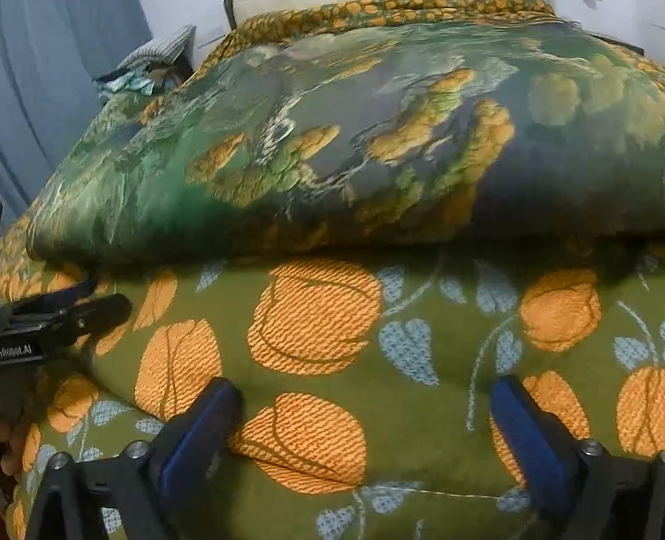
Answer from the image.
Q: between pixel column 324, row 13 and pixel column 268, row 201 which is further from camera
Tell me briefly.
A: The more distant is pixel column 324, row 13.
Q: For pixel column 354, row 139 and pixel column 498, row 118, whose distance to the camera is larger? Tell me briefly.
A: Pixel column 354, row 139.
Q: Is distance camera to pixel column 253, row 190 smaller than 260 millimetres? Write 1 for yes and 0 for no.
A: 1
